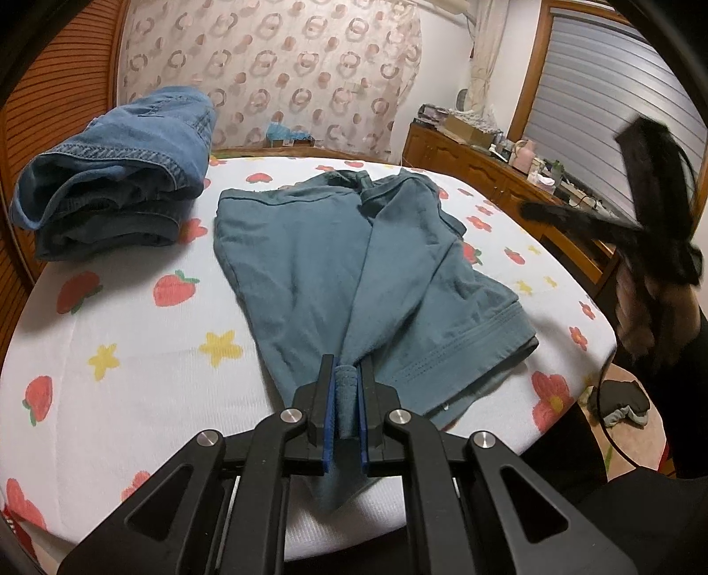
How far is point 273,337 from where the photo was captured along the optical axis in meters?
0.145

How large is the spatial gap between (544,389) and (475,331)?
8.1 cm

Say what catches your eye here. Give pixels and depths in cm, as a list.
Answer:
- wooden cabinet (478, 164): 143.3 cm
- strawberry-print sheet (133, 354): 11.9 cm

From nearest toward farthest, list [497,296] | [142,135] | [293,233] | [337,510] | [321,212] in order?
[337,510] < [142,135] < [497,296] < [293,233] < [321,212]

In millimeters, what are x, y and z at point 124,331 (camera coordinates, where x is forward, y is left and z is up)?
(127, 139, -22)

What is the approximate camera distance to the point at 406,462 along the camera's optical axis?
2.52 inches

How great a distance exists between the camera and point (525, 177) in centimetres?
128.7

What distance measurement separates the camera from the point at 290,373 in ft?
0.430

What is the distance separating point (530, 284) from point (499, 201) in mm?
1378

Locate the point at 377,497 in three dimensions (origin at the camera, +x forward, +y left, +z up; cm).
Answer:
(9.8, -1.3, -9.1)

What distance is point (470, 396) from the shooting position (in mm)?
144

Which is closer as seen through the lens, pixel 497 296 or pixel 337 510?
pixel 337 510

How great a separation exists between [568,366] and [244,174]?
433mm

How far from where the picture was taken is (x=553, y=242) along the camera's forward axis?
106.9cm

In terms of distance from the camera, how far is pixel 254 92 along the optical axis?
1453 millimetres

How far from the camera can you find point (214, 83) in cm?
129.2

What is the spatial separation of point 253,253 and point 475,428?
189 millimetres

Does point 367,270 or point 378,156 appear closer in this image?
point 367,270
